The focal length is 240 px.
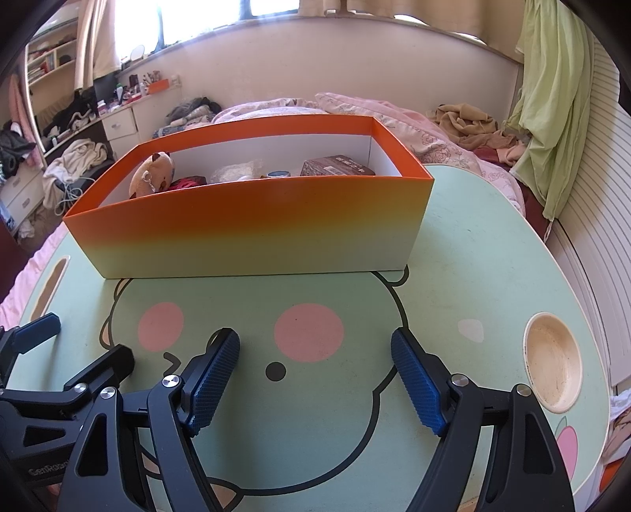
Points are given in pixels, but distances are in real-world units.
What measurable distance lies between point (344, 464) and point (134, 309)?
6.25 inches

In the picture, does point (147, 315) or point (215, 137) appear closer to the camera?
point (147, 315)

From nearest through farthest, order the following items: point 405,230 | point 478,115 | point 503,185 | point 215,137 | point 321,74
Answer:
1. point 405,230
2. point 215,137
3. point 503,185
4. point 478,115
5. point 321,74

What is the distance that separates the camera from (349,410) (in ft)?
0.32

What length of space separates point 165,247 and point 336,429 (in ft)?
0.45

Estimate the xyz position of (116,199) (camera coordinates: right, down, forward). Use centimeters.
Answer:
(-18.2, -6.2, 16.0)

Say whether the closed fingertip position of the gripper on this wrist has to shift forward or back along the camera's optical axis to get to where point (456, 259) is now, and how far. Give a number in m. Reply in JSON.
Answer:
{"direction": "forward", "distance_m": 0.031}

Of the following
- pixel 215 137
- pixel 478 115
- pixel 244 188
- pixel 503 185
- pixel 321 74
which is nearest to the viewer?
pixel 244 188

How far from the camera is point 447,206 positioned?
8.16 inches

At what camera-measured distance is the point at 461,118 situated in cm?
70.0

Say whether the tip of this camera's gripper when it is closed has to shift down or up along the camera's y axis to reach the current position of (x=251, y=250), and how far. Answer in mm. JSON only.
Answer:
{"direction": "up", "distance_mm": 46}

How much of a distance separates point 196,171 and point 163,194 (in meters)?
0.14

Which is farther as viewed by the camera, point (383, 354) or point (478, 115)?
point (478, 115)

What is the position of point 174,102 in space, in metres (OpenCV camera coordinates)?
(-0.864, -1.019, 1.050)

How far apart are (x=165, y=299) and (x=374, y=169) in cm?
20.2

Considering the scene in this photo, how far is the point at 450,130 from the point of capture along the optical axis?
735 mm

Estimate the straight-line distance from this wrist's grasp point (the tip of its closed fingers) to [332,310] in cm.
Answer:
1.6

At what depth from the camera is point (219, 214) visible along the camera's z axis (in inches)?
4.49

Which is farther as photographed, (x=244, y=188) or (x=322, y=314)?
(x=322, y=314)

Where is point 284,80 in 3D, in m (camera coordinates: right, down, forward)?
(-0.159, -0.963, 0.972)

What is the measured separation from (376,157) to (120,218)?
0.662ft

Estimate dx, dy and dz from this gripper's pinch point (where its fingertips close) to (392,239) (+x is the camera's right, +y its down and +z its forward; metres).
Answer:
(0.043, -0.053, 0.004)

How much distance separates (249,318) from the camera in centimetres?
13.2

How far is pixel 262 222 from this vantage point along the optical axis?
0.394ft

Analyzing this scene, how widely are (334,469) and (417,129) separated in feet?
1.47

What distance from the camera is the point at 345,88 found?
36.99 inches

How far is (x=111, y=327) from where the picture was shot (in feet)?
0.40
